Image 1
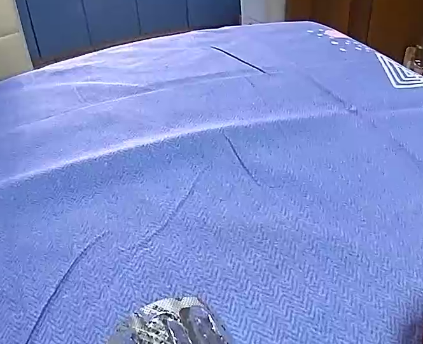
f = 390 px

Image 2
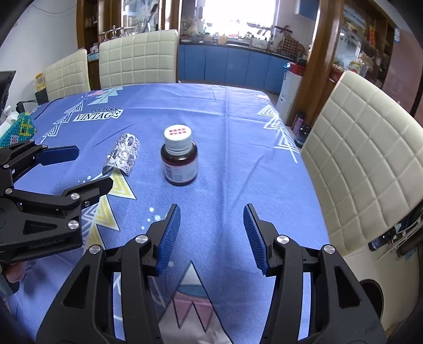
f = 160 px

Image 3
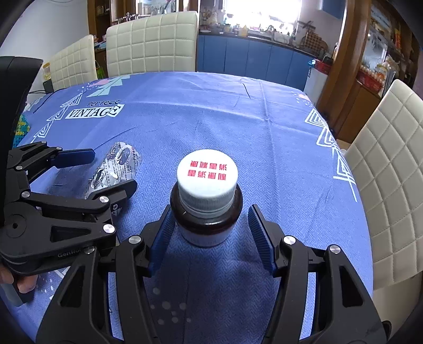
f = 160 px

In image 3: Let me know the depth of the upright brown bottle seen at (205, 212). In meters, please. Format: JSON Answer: {"estimate_m": 0.079}
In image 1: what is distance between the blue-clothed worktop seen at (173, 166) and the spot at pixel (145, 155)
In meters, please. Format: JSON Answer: {"estimate_m": 0.021}
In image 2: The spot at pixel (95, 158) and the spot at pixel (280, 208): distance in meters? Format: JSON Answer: {"estimate_m": 0.305}
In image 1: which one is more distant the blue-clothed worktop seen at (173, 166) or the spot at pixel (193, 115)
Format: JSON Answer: {"estimate": "spot at pixel (193, 115)"}
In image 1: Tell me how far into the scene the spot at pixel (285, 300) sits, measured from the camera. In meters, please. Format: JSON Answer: {"estimate_m": 0.145}
